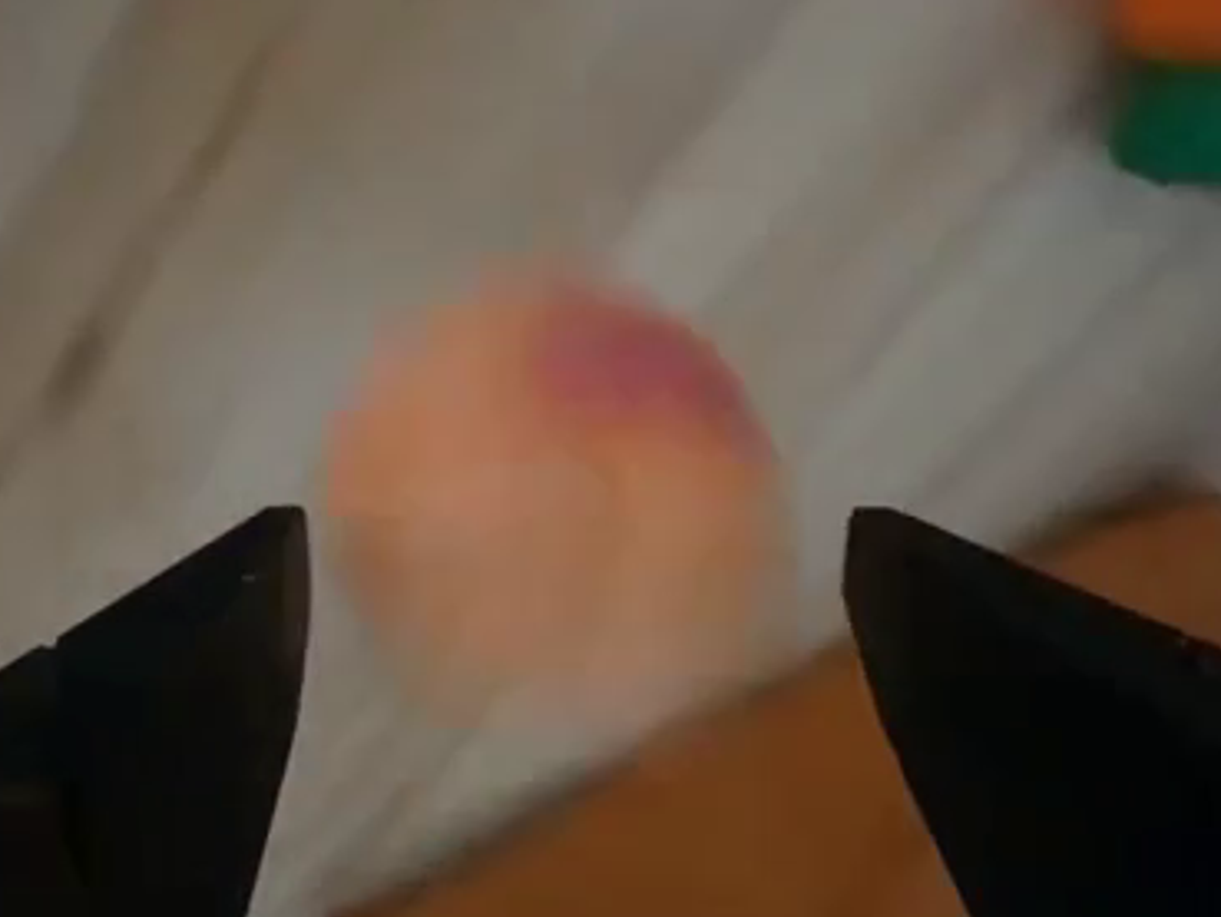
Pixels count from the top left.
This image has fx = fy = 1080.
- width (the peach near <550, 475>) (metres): 0.093
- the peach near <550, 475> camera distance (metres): 0.218
